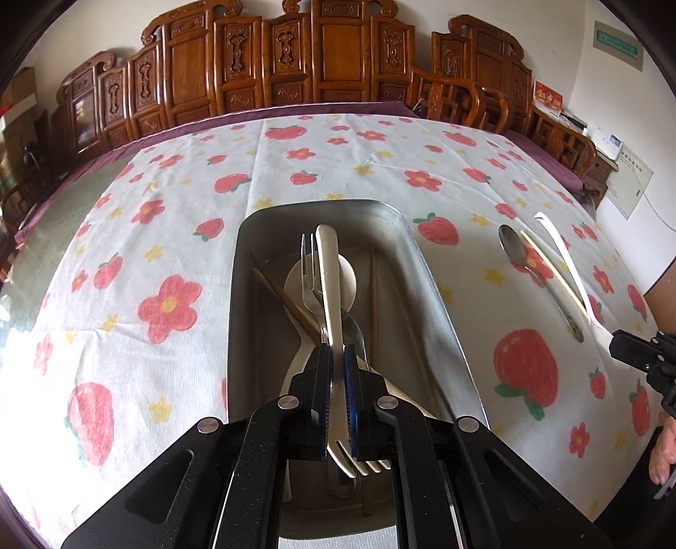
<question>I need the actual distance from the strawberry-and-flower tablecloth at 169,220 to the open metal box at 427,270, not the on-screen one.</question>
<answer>approx. 292 millimetres</answer>
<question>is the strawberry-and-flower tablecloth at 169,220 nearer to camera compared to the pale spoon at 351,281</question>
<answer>no</answer>
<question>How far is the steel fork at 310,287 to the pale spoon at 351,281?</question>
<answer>approx. 27 millimetres</answer>
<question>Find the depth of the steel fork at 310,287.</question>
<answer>approx. 174 millimetres</answer>
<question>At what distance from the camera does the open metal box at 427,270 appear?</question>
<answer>approx. 155 millimetres</answer>
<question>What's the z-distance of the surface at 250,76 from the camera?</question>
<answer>approx. 811 millimetres</answer>
